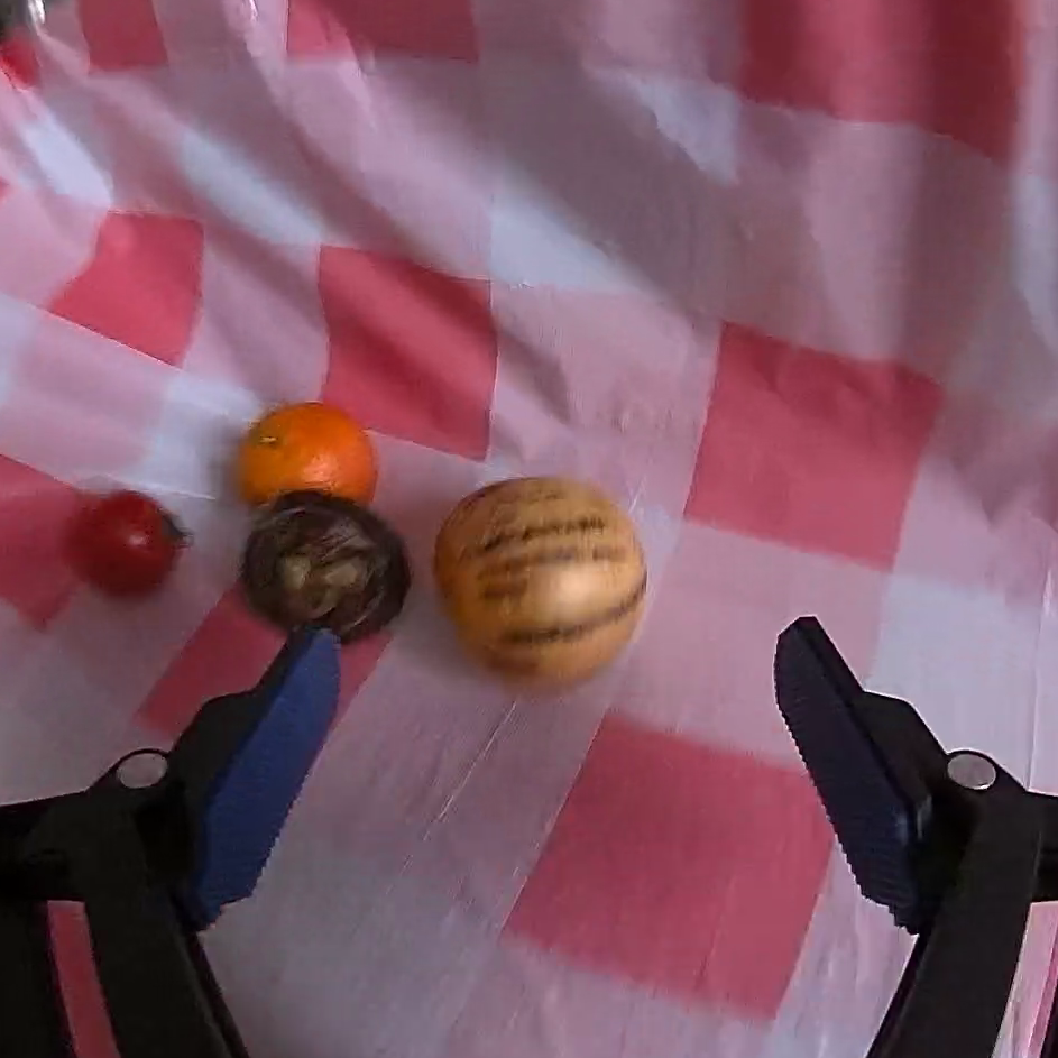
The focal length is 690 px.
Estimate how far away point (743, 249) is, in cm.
13.8
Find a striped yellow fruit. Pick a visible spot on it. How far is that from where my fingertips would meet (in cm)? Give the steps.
Where the fingertips would meet: pixel (566, 644), depth ~ 12.9 cm
Striped yellow fruit: pixel (541, 577), depth ~ 13.1 cm
Forward = object depth - fingertip depth = 13.1 - 12.9 = 0.2 cm
Right of the fingertips ~ -0.5 cm
Down from the fingertips ~ -1.3 cm
Total distance = sqrt(forward**2 + right**2 + down**2) = sqrt(0.2**2 + (-0.5)**2 + (-1.3)**2) = 1.4 cm
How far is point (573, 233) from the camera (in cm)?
15.5
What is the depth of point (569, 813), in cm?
13.2
